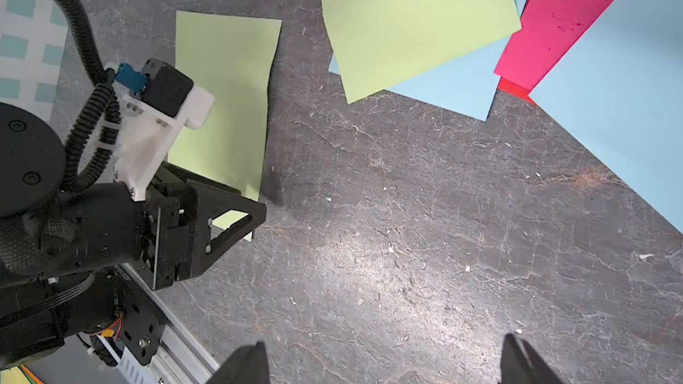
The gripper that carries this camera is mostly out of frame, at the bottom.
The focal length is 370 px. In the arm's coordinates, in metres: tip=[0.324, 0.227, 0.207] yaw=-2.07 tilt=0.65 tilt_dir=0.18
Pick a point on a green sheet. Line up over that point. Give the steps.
Green sheet: pixel (419, 4)
Where the gripper would land: (491, 248)
Error right in the image ≈ -0.054 m
Error up in the image ≈ 0.177 m
Image right, in the arm's axes = (cos(yaw), sin(yaw)) = (cos(-2.07), sin(-2.07)) = (-0.479, -0.878)
Image up, in the arm's axes = (-sin(yaw), cos(yaw)) = (0.878, -0.479)
Move = error right × image right + error up × image up = -0.054 × (-0.479, -0.878) + 0.177 × (0.878, -0.479) = (0.181, -0.037) m
New position = tip + move = (0.324, 0.227) + (0.181, -0.037) = (0.505, 0.190) m
Distance to move = √(0.181² + (-0.037)²) = 0.185 m
Lined up before the move (within 0.02 m)? 0.185 ≥ 0.02, so no
